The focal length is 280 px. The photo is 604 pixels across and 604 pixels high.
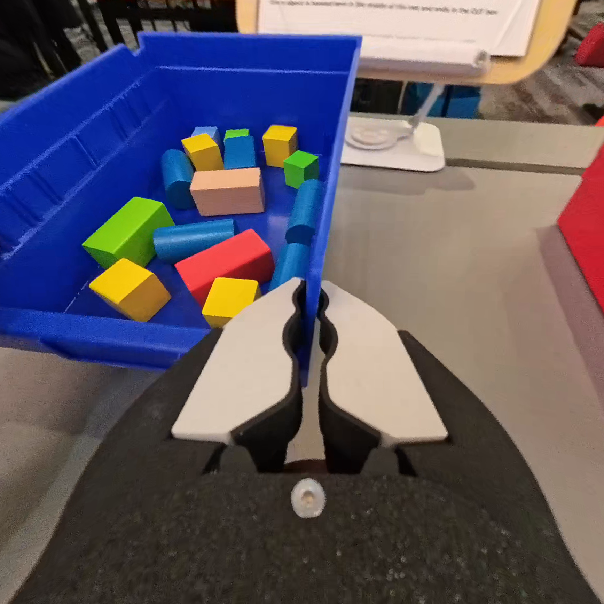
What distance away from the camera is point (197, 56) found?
0.28 meters

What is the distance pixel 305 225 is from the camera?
21.6 centimetres

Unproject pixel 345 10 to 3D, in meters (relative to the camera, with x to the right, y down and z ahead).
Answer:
(0.046, -0.307, 0.297)

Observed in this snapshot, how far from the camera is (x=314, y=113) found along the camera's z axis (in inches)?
11.63

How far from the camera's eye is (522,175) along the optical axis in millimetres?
389

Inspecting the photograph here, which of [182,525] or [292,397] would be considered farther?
[292,397]

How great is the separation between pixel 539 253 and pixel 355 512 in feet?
1.19

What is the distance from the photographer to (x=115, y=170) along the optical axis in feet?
0.82

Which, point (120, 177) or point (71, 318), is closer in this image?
point (71, 318)

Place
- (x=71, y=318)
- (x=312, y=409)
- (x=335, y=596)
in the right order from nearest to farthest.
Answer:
(x=335, y=596), (x=71, y=318), (x=312, y=409)

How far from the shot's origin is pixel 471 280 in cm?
27.5

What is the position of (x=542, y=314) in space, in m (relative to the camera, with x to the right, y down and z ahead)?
(0.220, 0.011, 0.248)

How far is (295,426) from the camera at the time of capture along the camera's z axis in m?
0.07

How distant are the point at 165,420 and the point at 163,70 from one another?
357mm

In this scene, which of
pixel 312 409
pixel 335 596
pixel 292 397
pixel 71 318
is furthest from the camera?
pixel 312 409

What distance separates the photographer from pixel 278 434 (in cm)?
7.1

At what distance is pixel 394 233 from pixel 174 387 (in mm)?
302

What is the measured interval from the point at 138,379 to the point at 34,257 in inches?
4.24

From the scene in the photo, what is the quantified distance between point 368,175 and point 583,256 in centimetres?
26.4

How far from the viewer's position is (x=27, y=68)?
902 mm

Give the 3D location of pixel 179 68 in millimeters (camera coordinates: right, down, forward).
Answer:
(-121, -232, 286)

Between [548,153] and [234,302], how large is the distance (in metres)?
0.54

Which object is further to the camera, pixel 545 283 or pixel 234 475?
pixel 545 283
